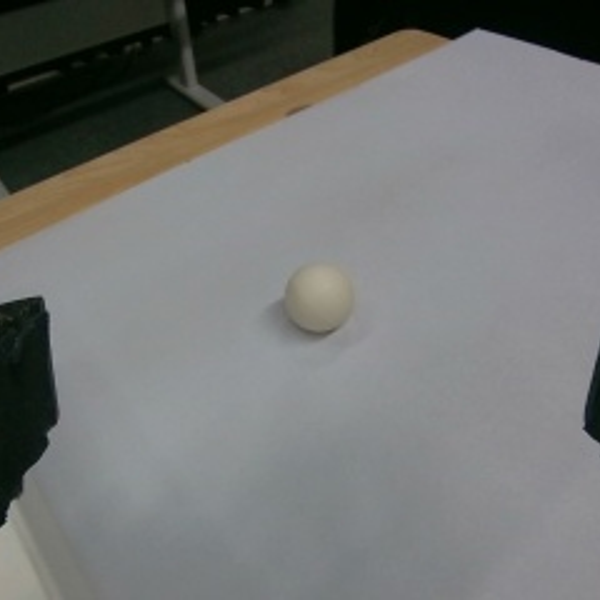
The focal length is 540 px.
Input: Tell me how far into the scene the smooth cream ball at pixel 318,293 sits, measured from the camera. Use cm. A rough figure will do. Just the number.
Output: 30
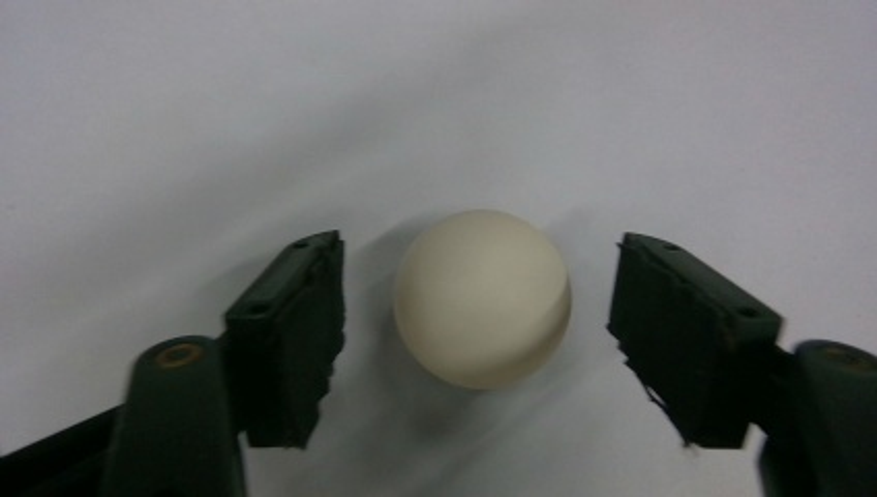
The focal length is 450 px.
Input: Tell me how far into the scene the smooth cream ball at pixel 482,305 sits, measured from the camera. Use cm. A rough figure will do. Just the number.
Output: 9
